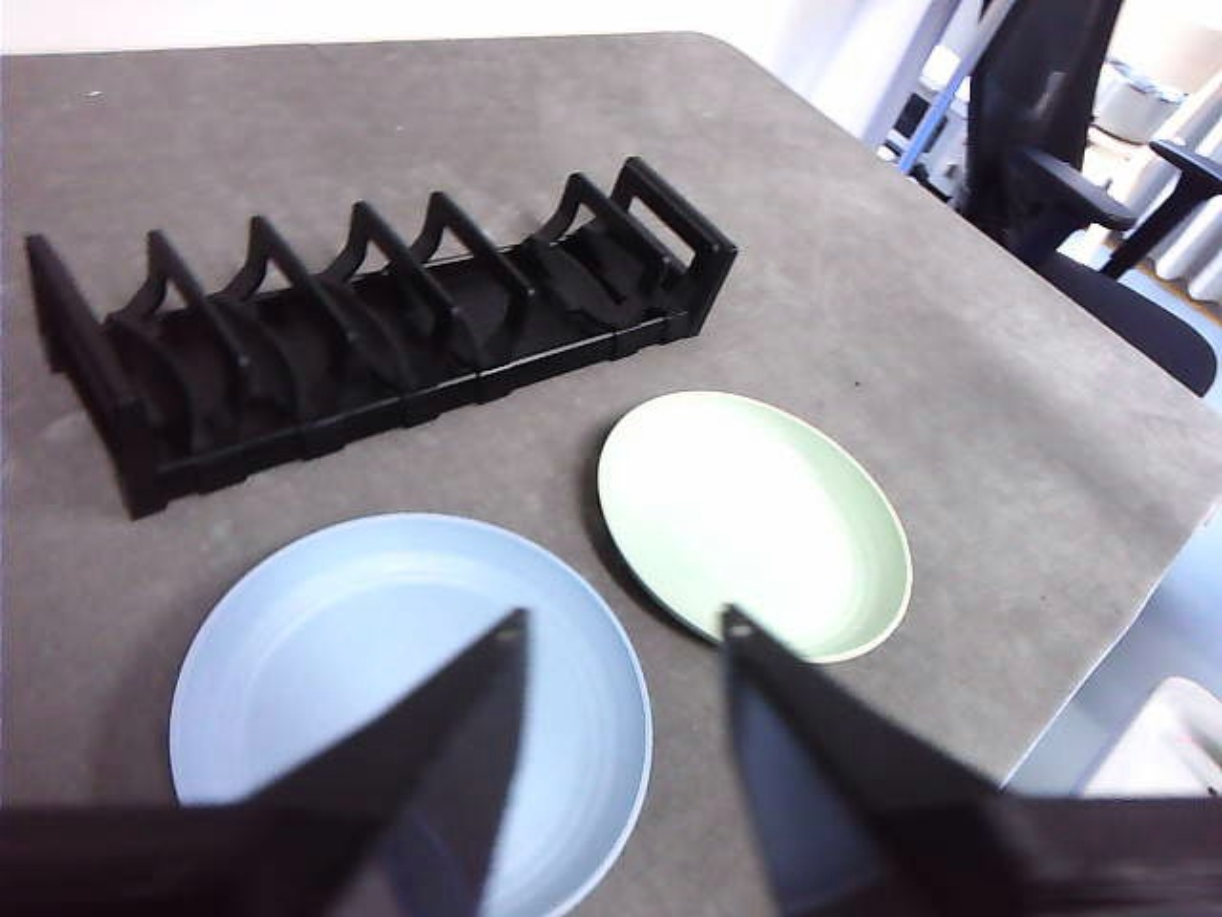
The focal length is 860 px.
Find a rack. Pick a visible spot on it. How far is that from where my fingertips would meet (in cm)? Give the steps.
Where the fingertips would meet: pixel (632, 668), depth ≈ 12.3 cm
Rack: pixel (384, 316), depth ≈ 53.2 cm
Ahead = object depth − fingertip depth = 53.2 − 12.3 = 40.9 cm
Right of the fingertips ≈ -14.8 cm
Down from the fingertips ≈ -11.8 cm
Distance = √(ahead² + right² + down²) = √(40.9² + (-14.8)² + (-11.8)²) = 45.1 cm
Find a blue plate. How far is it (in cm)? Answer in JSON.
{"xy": [344, 640], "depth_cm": 40.1}
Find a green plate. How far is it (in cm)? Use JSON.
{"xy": [755, 518], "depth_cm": 54.2}
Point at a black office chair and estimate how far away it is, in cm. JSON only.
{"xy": [1070, 134], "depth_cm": 168.8}
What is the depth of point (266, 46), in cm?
73.4
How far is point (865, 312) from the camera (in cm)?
76.1
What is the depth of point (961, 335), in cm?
78.4
